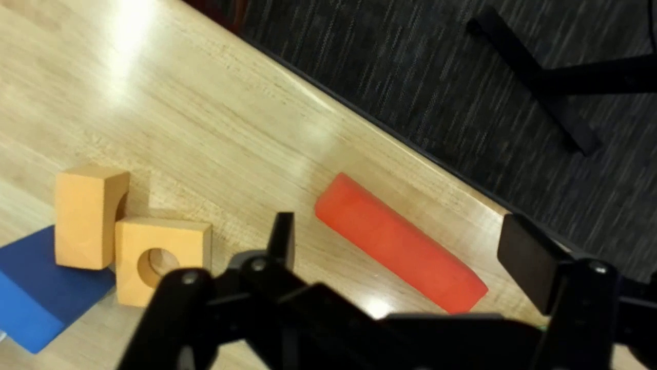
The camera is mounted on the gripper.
How much length does the long red block seen at (400, 246) have (meters)?

0.154 m

What width must the gripper clear to close on the long red block seen at (400, 246) (meters)?

0.042 m

How far is the long red block seen at (400, 246) located from the blue block seen at (46, 288) (meters)?

0.271 m

